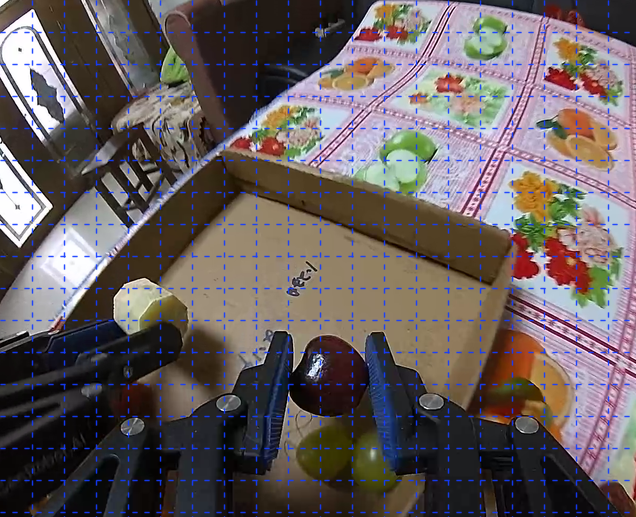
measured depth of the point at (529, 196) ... 18 cm
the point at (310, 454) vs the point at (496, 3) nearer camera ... the point at (310, 454)
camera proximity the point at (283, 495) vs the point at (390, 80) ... the point at (283, 495)
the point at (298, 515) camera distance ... 11 cm
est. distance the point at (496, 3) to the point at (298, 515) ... 145 cm
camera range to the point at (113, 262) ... 18 cm
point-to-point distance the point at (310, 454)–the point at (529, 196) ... 20 cm
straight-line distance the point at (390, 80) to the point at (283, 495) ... 35 cm
